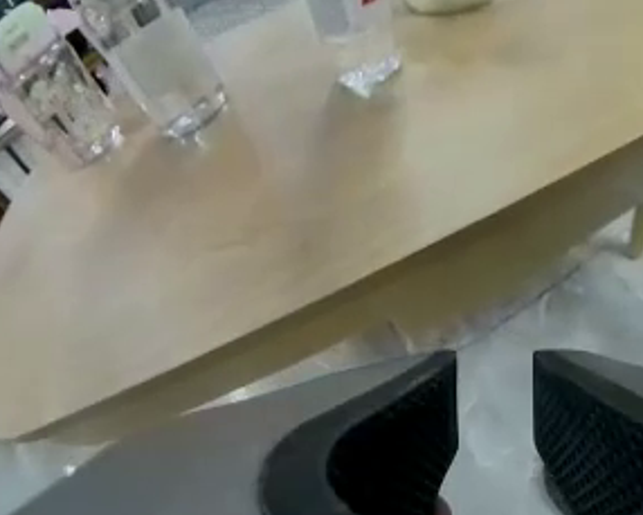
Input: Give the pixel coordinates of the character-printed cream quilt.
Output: I can't find the character-printed cream quilt in this picture.
